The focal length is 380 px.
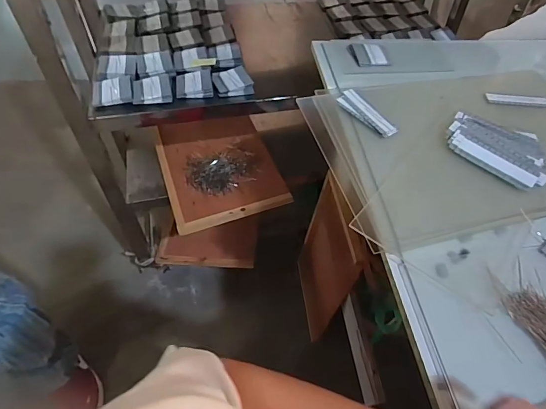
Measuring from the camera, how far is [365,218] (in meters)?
0.51

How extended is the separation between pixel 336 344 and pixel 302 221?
38.7cm

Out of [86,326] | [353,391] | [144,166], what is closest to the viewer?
[353,391]

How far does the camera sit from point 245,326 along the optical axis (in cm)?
126.9

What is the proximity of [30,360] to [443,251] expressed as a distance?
1.00 m

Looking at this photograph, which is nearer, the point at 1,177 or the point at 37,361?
the point at 37,361

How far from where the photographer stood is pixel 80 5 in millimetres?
1072

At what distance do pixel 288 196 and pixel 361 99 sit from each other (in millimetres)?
370

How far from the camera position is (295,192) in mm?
1209

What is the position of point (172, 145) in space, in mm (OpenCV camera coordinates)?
(-281, -168, 1115)

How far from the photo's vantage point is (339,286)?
1013mm

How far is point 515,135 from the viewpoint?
59.6 centimetres

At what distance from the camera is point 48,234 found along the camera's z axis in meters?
1.34

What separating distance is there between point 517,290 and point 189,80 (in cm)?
74.2

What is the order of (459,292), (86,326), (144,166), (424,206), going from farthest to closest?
(86,326)
(144,166)
(424,206)
(459,292)

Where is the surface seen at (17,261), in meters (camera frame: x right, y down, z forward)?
(-0.830, 0.186, 1.342)

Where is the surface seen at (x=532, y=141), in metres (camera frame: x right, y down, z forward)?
(0.436, -0.106, 0.584)

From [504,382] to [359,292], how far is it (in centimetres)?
52.1

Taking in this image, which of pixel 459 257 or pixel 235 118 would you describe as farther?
pixel 235 118

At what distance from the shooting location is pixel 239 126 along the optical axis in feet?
3.74

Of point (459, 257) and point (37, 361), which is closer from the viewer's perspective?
point (459, 257)

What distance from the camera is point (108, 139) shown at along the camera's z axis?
110.8cm

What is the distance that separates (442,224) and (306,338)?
2.755 feet
